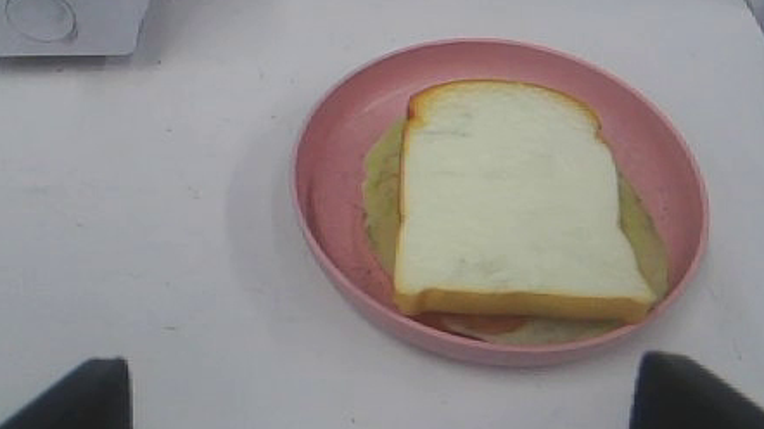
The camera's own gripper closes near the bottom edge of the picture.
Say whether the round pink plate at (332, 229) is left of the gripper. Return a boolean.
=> true
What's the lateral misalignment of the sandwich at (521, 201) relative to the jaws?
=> Estimate: 7.0 centimetres right.
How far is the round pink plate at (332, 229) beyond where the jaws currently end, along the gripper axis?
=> 30.5 centimetres.
